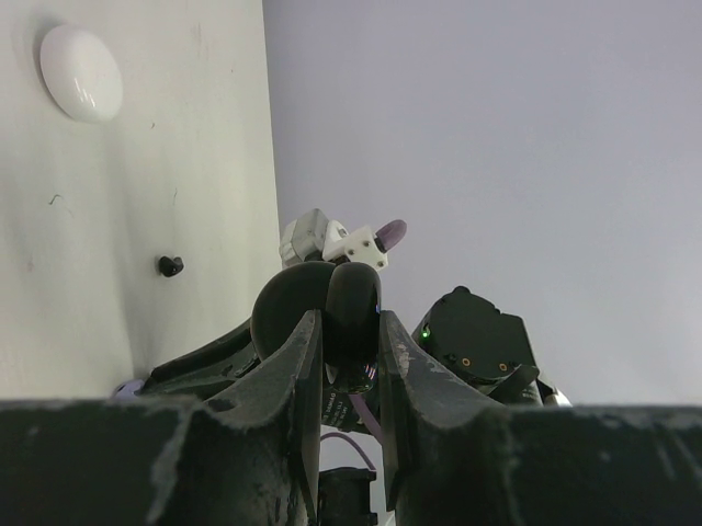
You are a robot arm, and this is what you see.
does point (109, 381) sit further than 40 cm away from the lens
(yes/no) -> no
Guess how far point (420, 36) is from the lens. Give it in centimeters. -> About 72.6 cm.
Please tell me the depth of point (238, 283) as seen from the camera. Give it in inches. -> I'd estimate 19.9 in.
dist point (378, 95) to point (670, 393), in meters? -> Around 0.775 m, point to point.
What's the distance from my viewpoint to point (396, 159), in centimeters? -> 75.9 cm.
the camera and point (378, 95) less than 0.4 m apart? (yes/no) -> no
